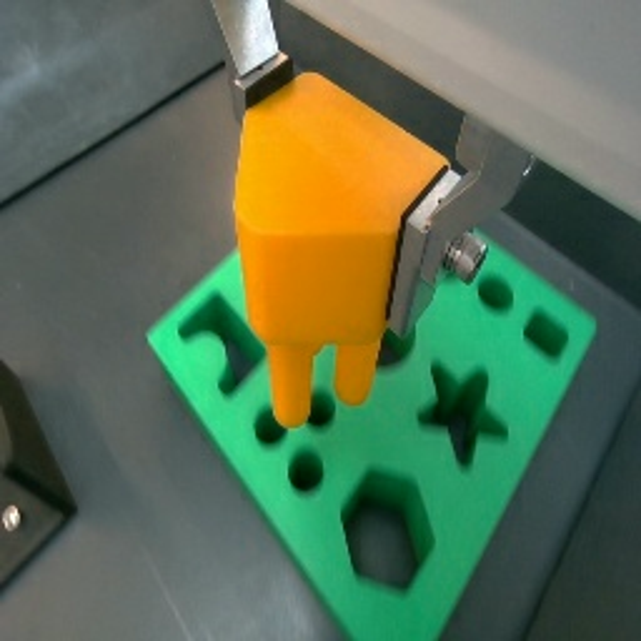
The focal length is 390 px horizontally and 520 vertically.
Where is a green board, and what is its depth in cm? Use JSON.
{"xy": [456, 411], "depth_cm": 29.6}
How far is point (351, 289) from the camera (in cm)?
12.1
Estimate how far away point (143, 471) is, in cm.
28.9
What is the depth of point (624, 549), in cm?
23.0
